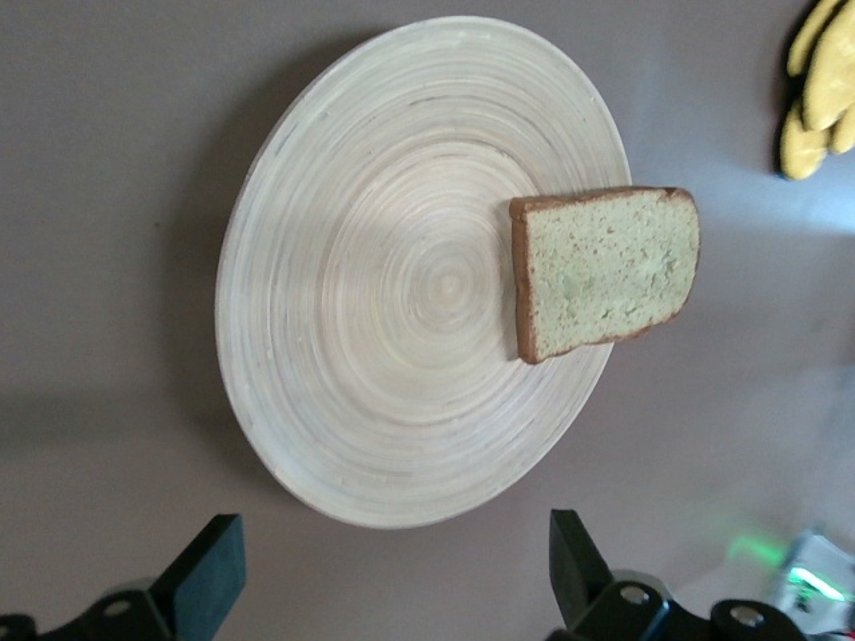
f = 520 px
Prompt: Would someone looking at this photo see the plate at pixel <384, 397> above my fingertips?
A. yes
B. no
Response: A

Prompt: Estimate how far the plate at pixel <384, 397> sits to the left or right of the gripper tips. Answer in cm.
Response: 2.0 cm to the left

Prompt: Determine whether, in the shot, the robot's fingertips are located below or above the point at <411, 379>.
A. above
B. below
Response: B

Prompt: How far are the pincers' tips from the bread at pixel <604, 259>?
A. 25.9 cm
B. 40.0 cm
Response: A

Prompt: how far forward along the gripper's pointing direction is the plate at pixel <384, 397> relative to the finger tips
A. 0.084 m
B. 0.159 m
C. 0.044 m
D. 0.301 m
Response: B

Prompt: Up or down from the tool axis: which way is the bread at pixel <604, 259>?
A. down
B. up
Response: B

